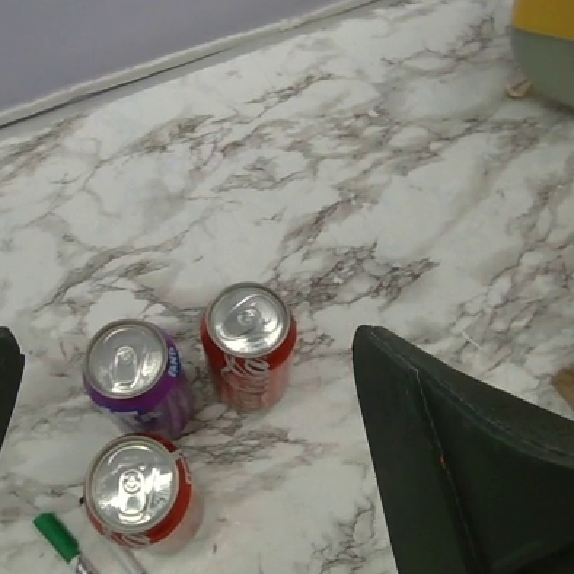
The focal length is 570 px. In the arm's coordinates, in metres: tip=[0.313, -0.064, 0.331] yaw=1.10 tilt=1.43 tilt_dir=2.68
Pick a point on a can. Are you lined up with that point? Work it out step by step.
Can: pixel (248, 325)
Where the gripper would land if it went straight down: (233, 519)
Gap right in the image ≈ 0.017 m
Gap up in the image ≈ 0.099 m
Image right, in the arm's axes = (cos(yaw), sin(yaw)) = (cos(1.10), sin(1.10)) = (0.454, 0.891)
Image up, in the arm's axes = (-sin(yaw), cos(yaw)) = (-0.891, 0.454)
Move = gap right × image right + gap up × image up = 0.017 × (0.454, 0.891) + 0.099 × (-0.891, 0.454) = (-0.080, 0.060) m
New position = tip + move = (0.313, -0.064) + (-0.080, 0.060) = (0.233, -0.004) m
Length of the move = √((-0.080)² + 0.060²) = 0.100 m
Lined up (within 0.02 m)? 0.100 ≥ 0.02, so no
